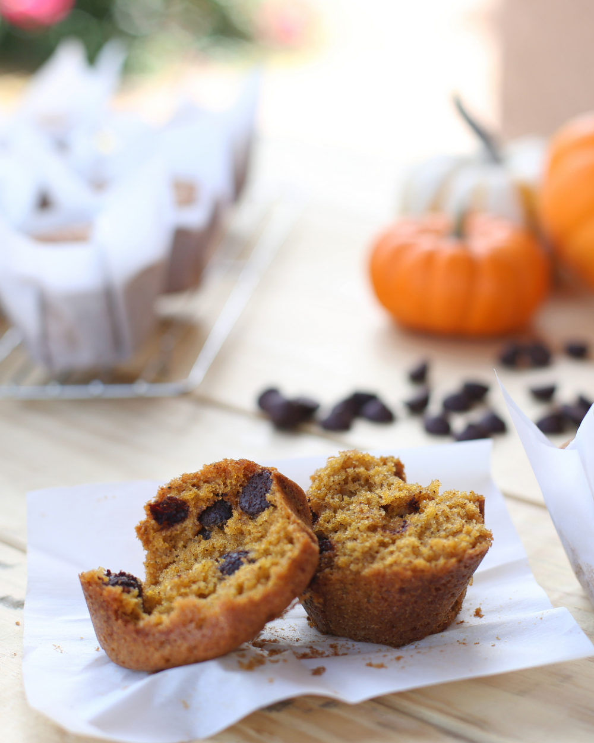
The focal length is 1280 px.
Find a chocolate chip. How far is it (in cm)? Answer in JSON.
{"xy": [255, 493], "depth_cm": 33.6}
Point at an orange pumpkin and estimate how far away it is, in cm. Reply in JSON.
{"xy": [460, 275], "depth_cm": 52.0}
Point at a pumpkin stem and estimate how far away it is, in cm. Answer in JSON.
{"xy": [480, 131], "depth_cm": 60.3}
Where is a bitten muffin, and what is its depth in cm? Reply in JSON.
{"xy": [207, 568], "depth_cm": 32.6}
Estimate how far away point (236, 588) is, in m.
0.315
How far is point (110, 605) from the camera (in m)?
0.317
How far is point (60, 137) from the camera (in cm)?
61.5
